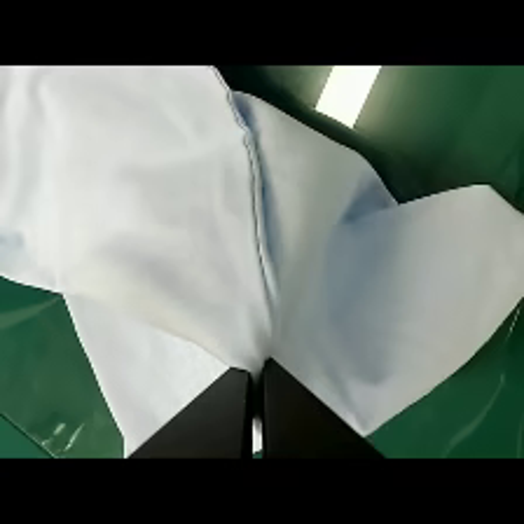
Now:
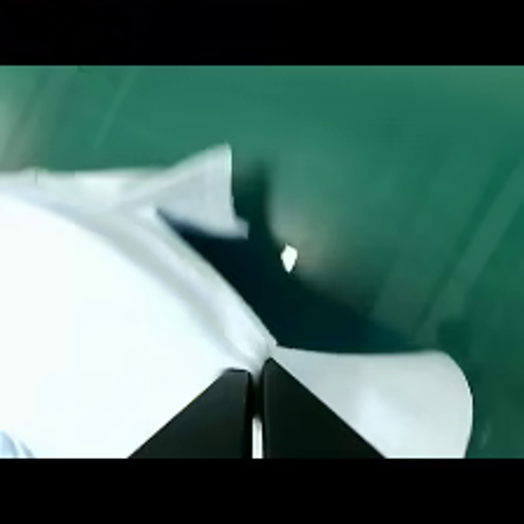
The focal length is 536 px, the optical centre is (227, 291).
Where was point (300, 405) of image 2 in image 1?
on the gripper
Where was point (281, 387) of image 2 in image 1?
on the gripper
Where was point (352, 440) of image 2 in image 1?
on the gripper
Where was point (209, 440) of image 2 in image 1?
on the gripper
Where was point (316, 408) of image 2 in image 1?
on the gripper
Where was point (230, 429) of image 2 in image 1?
on the gripper
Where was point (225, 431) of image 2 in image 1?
on the gripper
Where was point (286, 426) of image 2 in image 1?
on the gripper
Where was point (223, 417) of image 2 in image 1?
on the gripper
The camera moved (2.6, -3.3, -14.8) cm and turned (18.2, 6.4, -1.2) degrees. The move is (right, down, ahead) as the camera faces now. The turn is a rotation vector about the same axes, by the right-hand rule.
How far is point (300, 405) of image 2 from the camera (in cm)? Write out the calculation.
In image 1: it moves with the camera, so can't triangulate
Depth by eye ≈ 13.0 cm
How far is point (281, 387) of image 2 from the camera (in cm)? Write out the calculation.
In image 1: it moves with the camera, so can't triangulate
Depth by eye ≈ 14.2 cm
